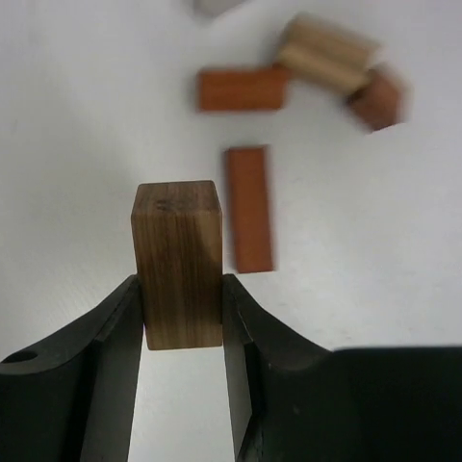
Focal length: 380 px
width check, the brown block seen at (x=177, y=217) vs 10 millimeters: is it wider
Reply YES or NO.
YES

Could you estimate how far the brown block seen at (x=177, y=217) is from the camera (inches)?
About 5.0 inches from the camera.

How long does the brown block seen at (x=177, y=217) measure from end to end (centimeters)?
Probably 6.4 centimeters.

